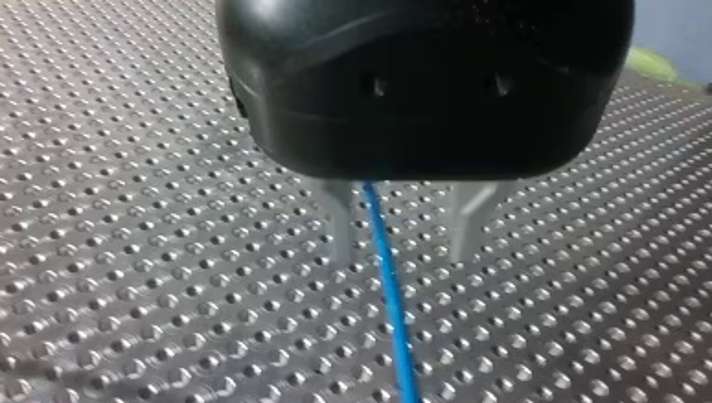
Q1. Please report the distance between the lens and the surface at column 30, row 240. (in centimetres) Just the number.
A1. 29.9

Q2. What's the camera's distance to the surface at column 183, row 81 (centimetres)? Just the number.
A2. 45.7

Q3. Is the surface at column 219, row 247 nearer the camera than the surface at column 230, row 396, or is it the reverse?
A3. surface at column 230, row 396

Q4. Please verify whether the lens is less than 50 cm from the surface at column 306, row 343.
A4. yep

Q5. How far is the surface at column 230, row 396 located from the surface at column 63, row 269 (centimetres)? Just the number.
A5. 11.4

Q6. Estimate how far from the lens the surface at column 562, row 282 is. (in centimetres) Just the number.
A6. 34.1

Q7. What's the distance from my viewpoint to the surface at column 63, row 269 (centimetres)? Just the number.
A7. 28.5

